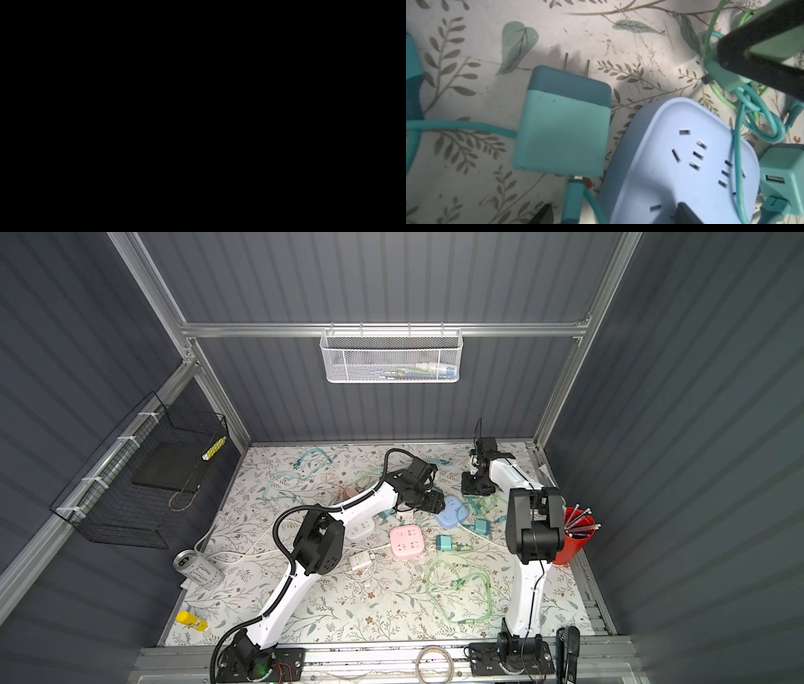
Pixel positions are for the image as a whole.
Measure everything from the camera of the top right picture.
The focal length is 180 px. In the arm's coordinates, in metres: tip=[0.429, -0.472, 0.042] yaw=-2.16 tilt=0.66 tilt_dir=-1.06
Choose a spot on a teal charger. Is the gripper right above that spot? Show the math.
Teal charger: at (562, 130)
Going straight down, the gripper lands at: (611, 214)
Gap right in the image ≈ -0.028 m
Gap up in the image ≈ 0.042 m
Image right, in the arm's axes = (cos(yaw), sin(yaw)) = (cos(-2.16), sin(-2.16)) = (-0.556, -0.831)
Image up, in the arm's axes = (-sin(yaw), cos(yaw)) = (0.831, -0.556)
Move = gap right * image right + gap up * image up = -0.028 * (-0.556, -0.831) + 0.042 * (0.831, -0.556) = (0.050, 0.000) m
Goal = tip + move = (0.429, -0.472) + (0.050, 0.000) = (0.479, -0.472) m
Length of the move = sqrt(0.050^2 + 0.000^2) = 0.050 m
Lined up (within 0.02 m)? 0.050 >= 0.02, so no
